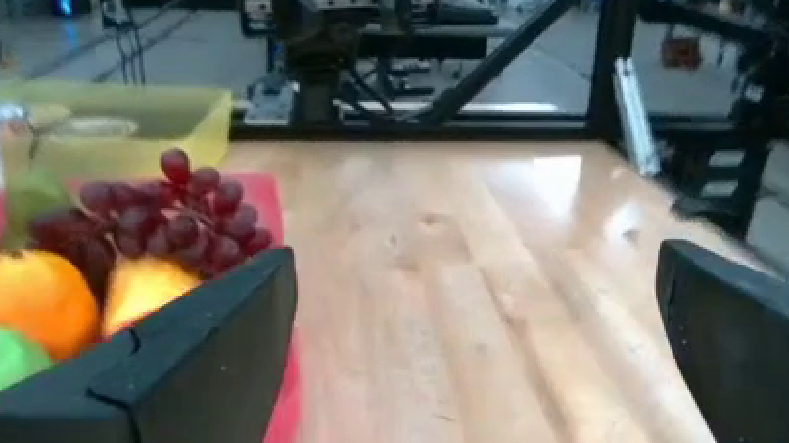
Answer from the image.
Input: Is the grapes near [165, 210] to your left, gripper-wise? Reply YES or NO.
Output: YES.
Input: tcp to the grapes near [165, 210] along the approach axis, how far
A rough figure will do.
Output: 0.24 m.
